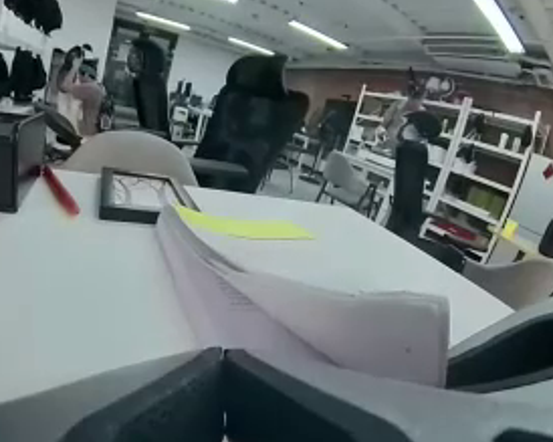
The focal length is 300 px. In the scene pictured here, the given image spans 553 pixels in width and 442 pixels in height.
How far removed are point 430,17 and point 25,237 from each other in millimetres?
4839

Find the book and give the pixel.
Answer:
(313, 307)

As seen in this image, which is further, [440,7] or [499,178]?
[499,178]

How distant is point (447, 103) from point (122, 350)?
5047 mm

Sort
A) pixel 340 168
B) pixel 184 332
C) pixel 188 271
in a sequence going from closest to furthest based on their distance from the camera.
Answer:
pixel 184 332, pixel 188 271, pixel 340 168

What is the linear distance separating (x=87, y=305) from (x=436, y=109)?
511.7cm

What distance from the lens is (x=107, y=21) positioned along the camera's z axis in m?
3.941

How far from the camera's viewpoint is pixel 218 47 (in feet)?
15.152

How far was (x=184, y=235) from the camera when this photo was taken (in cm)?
26.7

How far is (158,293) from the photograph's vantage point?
0.649 feet

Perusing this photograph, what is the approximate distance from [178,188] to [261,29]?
5294 millimetres

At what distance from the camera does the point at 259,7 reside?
14.292ft

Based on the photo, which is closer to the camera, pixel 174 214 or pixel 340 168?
pixel 174 214

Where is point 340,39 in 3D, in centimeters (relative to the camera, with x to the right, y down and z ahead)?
(117.7, -307.0, 476.0)

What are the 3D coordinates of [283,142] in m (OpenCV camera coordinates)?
(0.029, -0.277, 1.059)

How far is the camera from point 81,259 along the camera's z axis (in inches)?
7.76

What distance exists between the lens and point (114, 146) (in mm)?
608

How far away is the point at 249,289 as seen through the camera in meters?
0.217
